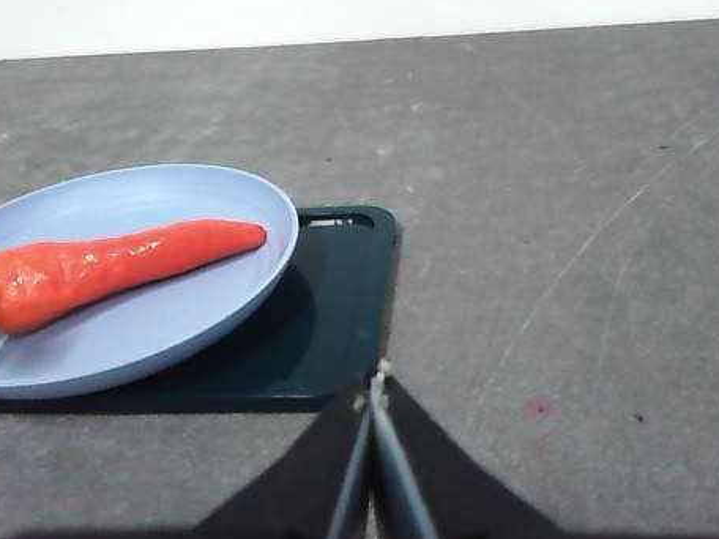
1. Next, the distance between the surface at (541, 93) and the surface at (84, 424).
About 42.2 centimetres.
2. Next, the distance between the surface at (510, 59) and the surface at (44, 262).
About 45.9 centimetres.
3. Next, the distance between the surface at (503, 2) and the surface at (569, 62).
About 11.8 centimetres.
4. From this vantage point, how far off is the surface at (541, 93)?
About 56.4 centimetres.
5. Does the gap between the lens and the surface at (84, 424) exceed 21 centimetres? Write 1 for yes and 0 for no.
1
